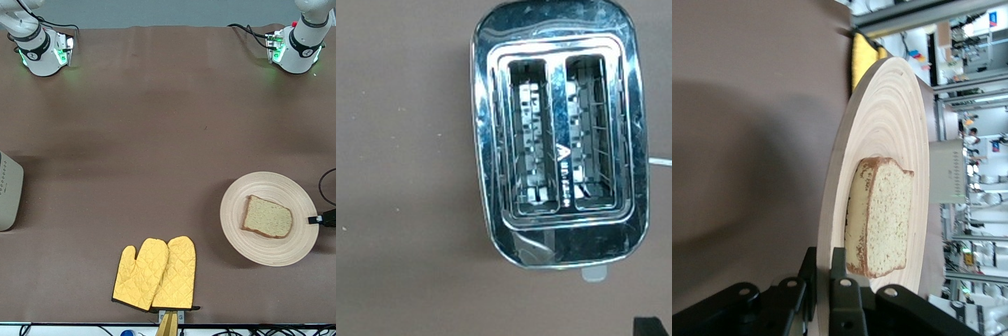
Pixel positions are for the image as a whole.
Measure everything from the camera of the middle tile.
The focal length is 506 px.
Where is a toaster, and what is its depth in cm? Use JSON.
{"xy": [560, 142], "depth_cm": 45.7}
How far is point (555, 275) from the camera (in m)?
0.646
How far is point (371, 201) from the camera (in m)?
0.642
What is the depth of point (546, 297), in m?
0.648
